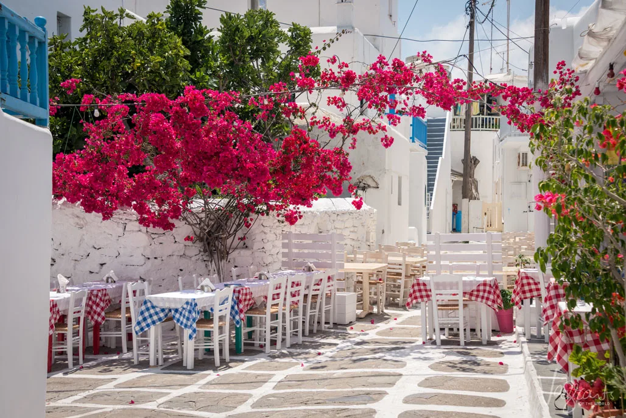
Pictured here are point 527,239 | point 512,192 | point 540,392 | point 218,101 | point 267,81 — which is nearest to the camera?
point 540,392

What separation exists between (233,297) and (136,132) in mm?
2974

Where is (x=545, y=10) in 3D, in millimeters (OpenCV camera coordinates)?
(3571, -3048, 9945)

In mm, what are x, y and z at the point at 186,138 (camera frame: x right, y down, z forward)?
(-1813, -1005, 9266)

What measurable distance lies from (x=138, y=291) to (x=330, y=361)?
115 inches

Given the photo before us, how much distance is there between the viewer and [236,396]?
680cm

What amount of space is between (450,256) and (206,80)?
20.5 ft

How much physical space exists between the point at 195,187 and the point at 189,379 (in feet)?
16.4

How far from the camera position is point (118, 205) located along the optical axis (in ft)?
33.2

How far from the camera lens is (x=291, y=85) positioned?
1404 cm

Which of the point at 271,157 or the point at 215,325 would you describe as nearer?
the point at 215,325

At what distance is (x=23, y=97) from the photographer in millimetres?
5160

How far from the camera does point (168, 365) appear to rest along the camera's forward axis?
850 centimetres

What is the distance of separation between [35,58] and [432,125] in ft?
97.1

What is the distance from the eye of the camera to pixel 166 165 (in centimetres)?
938

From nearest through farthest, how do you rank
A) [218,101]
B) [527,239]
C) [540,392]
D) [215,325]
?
1. [540,392]
2. [215,325]
3. [218,101]
4. [527,239]

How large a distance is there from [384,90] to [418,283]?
3.08 meters

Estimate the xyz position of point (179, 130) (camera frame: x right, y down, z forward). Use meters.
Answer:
(-1.92, -1.14, 9.34)

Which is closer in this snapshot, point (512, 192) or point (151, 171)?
point (151, 171)

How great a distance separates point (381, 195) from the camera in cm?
2005

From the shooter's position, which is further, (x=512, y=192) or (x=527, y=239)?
(x=512, y=192)

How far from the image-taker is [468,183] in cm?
2559

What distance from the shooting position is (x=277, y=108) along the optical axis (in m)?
13.3
